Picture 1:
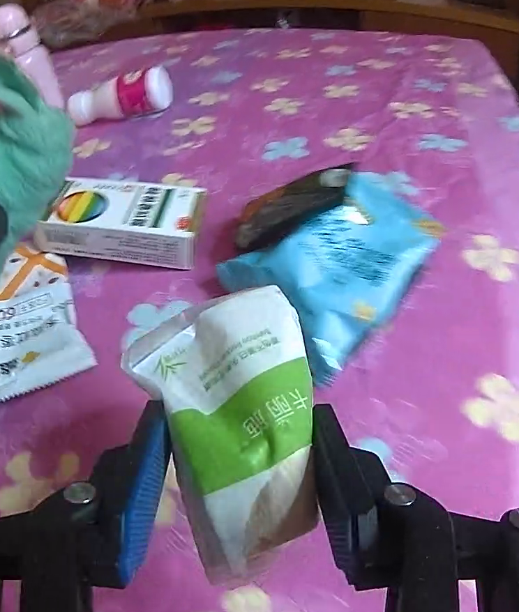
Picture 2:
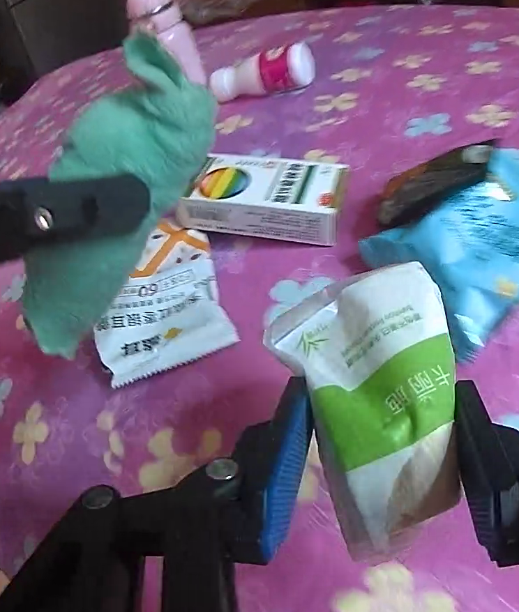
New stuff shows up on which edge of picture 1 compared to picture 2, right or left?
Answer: right
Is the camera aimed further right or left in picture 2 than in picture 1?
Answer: left
